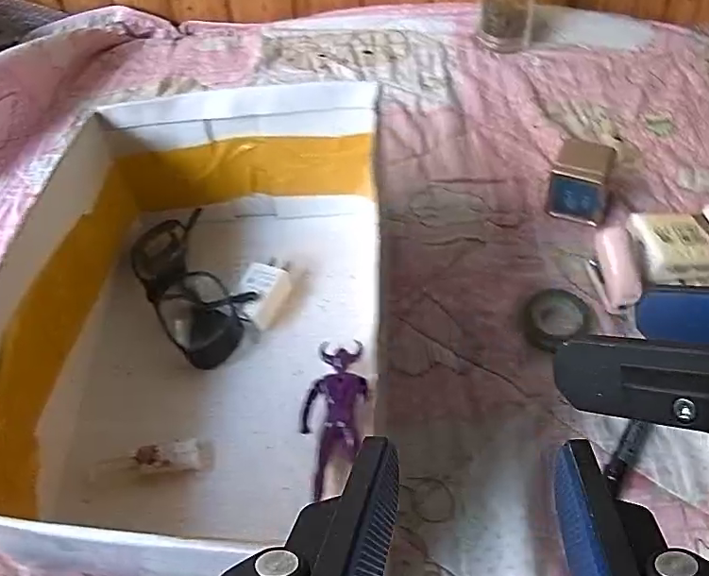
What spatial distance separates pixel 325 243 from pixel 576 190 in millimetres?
200

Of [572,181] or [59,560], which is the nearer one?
[59,560]

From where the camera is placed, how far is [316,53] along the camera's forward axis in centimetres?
66.5

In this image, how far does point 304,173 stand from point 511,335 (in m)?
0.20

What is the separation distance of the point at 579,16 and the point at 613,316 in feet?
1.56

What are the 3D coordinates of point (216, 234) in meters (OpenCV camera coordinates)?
(-0.115, -0.043, 0.468)

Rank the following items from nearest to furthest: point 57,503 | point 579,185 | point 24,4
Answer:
point 57,503 → point 579,185 → point 24,4

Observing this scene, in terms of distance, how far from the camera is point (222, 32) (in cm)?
72.9

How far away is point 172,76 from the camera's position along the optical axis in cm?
66.7

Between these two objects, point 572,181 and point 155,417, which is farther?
point 572,181

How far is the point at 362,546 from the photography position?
88 millimetres

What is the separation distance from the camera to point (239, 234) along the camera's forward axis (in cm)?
46.5

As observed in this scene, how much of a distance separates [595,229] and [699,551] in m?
0.27

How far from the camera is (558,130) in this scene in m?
0.52

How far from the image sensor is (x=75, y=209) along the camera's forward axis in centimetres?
38.3

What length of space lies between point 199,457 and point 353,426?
0.10 metres

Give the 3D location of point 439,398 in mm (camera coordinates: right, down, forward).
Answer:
(52, 69, 355)

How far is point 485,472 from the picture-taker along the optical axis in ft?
1.05

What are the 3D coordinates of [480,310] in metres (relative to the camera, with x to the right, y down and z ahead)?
(0.087, 0.015, 0.395)

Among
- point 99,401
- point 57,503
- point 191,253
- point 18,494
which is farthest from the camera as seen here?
point 191,253

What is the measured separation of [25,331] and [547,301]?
0.35m

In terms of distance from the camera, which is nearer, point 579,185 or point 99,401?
point 99,401

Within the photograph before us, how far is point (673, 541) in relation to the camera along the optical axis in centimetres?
27.2
